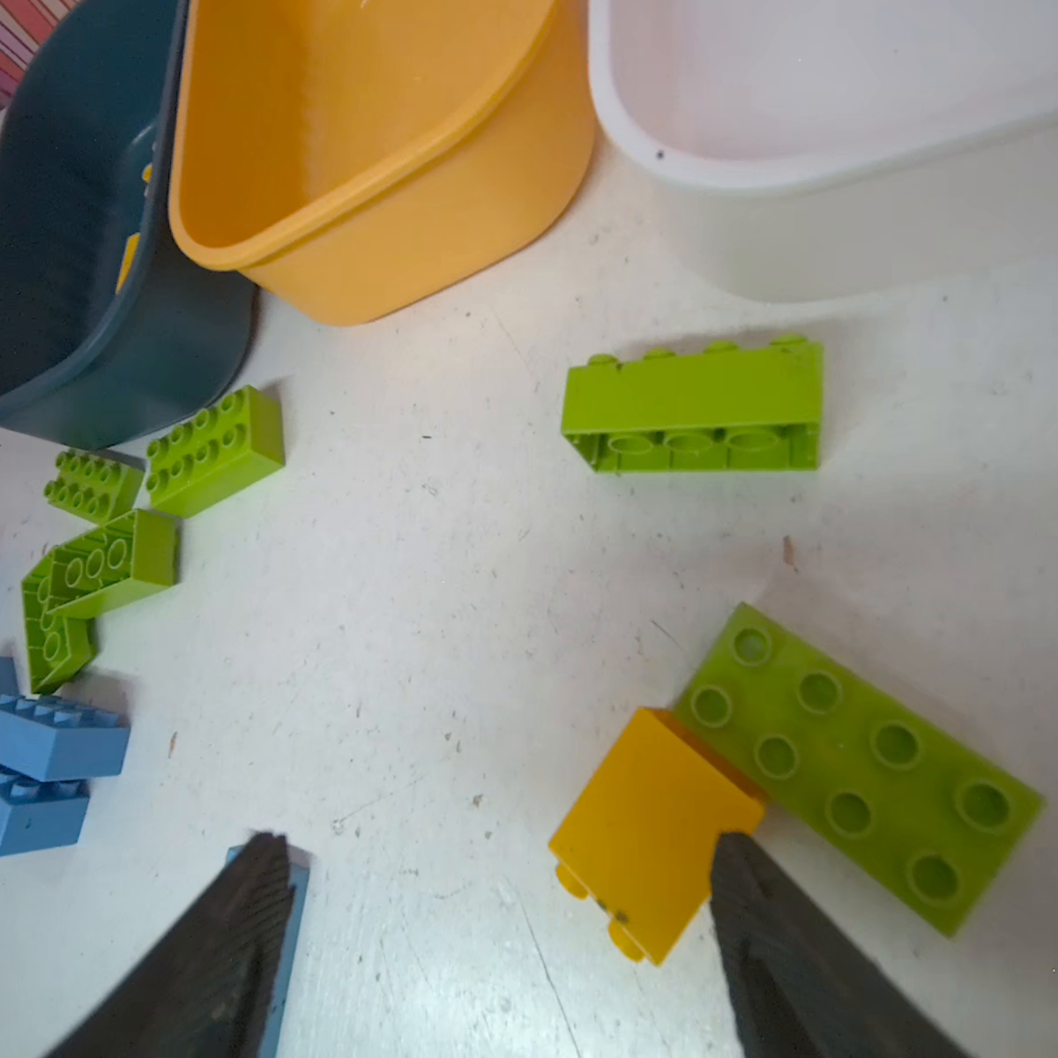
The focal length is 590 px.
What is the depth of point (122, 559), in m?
0.263
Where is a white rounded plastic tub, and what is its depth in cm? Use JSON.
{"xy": [804, 93], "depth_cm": 18.6}
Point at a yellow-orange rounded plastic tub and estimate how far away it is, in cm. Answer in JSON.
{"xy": [422, 145], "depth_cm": 16.7}
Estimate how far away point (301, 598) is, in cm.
23.6
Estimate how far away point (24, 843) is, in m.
0.247
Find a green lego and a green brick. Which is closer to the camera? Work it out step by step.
Green lego: at (222, 450), depth ≈ 25.3 cm
Green brick: at (898, 795), depth ≈ 12.1 cm
Compare the depths: 12.1 < 25.3
Answer: green brick
